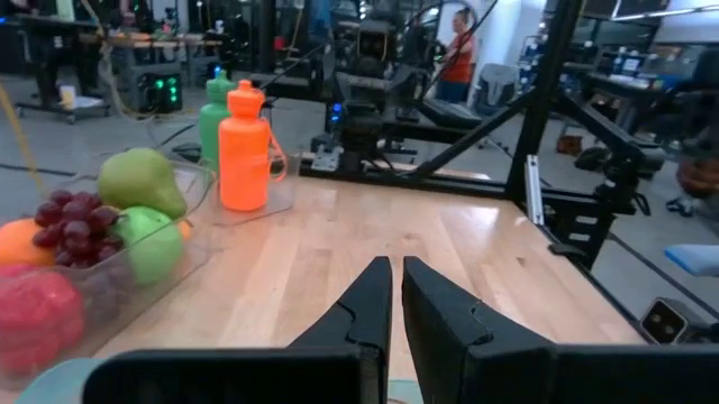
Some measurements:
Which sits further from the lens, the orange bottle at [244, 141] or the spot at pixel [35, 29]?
the spot at pixel [35, 29]

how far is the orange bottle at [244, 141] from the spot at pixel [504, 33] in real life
5.02 m

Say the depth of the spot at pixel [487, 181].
0.83 m

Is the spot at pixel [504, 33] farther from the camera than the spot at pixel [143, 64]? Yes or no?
yes

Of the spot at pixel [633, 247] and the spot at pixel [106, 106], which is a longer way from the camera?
the spot at pixel [106, 106]

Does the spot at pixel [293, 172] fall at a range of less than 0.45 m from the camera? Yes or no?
no

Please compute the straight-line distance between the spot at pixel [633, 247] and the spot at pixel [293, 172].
2.67 m

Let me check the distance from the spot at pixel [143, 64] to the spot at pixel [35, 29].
0.89 m

